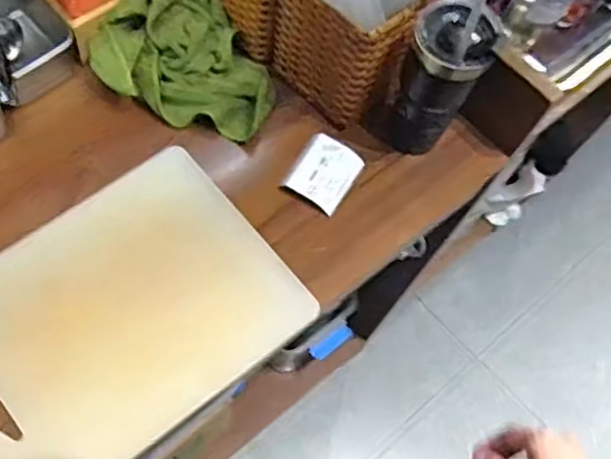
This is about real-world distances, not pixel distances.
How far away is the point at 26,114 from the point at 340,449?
3.279ft

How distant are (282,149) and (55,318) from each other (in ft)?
1.006

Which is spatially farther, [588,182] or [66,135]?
[588,182]

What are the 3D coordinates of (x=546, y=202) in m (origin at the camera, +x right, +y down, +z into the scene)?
(0.583, -0.059, 1.673)

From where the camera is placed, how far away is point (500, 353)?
1549 mm

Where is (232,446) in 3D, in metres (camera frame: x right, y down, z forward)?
(-0.157, 0.467, 1.334)

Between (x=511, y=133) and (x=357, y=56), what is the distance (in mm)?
199

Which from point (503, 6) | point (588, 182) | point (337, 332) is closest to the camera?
point (503, 6)

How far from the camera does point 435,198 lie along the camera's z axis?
29.93 inches

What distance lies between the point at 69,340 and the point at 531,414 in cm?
119.4

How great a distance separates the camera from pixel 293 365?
4.456 feet

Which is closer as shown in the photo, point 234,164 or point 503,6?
point 234,164

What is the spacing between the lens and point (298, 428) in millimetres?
1371

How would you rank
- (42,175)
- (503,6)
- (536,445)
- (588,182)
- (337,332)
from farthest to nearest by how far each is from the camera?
(588,182) > (337,332) > (503,6) > (42,175) > (536,445)

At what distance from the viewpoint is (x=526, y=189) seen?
4.940 feet

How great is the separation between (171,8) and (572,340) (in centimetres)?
128.8

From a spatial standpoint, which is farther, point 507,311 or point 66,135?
point 507,311

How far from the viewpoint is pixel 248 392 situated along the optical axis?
1.354 metres

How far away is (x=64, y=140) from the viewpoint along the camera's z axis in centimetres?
70.9

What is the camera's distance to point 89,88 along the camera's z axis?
724mm

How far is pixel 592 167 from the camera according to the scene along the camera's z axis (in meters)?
1.721

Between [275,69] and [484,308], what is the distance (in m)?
0.983

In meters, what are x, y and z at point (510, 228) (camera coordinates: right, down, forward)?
(0.480, 0.005, 1.609)
